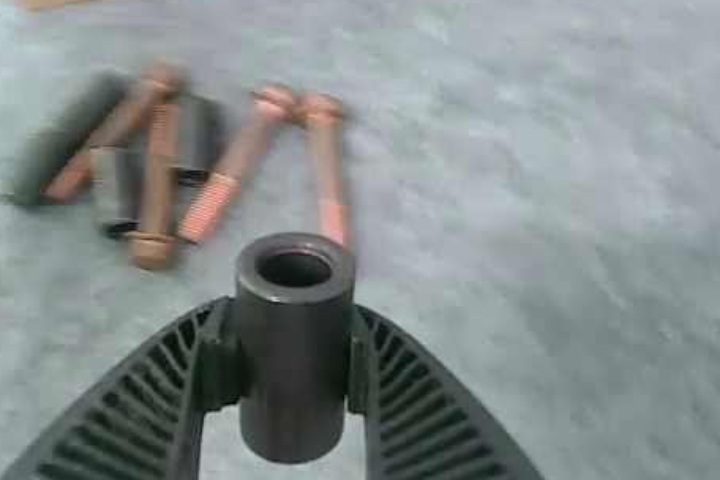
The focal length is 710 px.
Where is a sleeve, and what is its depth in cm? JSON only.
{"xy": [294, 302], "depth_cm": 11.2}
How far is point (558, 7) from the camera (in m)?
0.313
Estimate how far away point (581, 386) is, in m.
0.247
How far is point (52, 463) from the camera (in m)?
0.087
